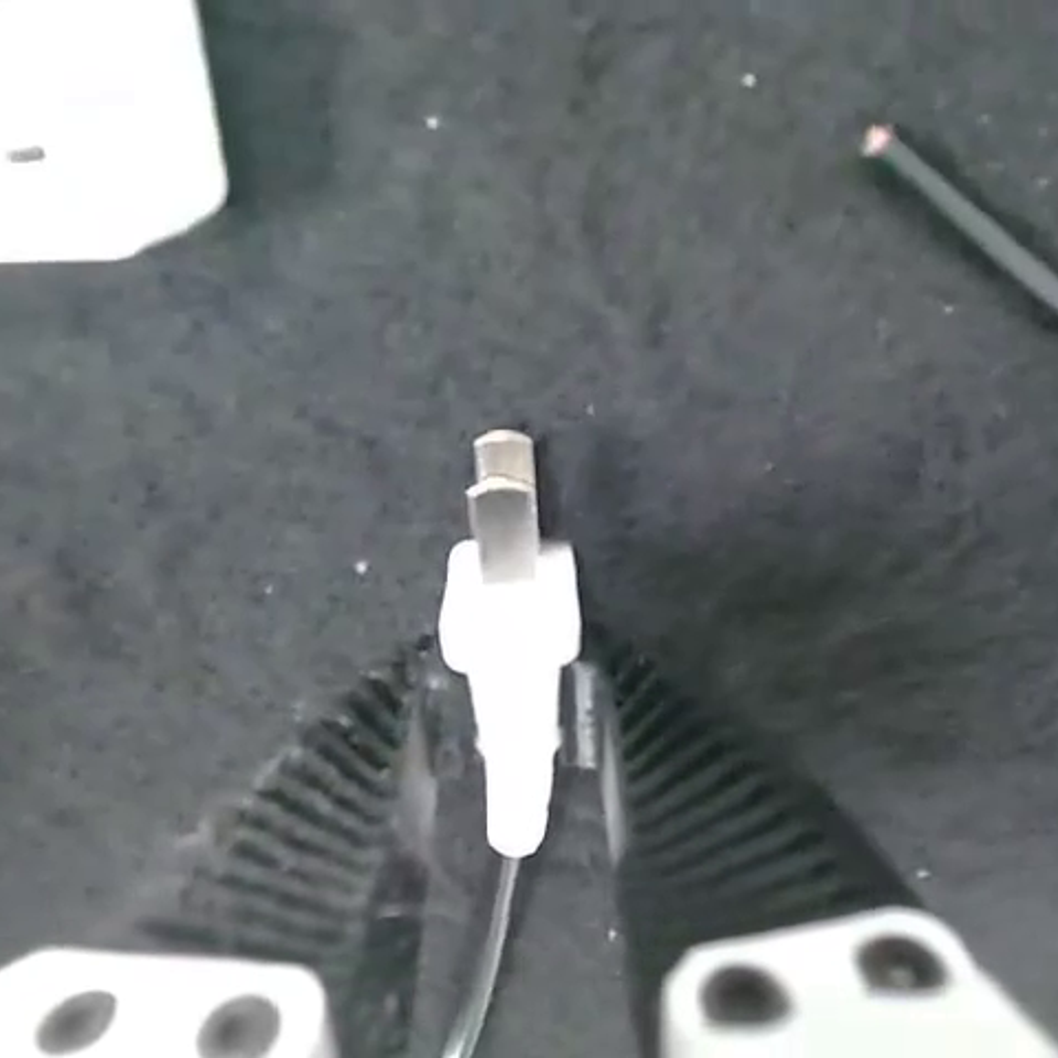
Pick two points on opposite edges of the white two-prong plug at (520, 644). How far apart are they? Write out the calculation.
Real size ≈ 1.6 cm
Edges: (439, 644), (578, 644)
Size in the image = 578 − 439 = 139 px
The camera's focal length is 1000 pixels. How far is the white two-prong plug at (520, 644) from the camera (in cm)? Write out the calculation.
Distance from the camera = focal length × real size ÷ size in the image = 1000 × 1.6 ÷ 139 = 11.5 cm
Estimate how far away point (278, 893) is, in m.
0.085
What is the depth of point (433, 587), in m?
0.122
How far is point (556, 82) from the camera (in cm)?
9.5
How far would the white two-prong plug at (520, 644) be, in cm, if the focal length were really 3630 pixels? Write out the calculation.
Distance from the camera = focal length × real size ÷ size in the image = 3630 × 1.6 ÷ 139 = 41.8 cm
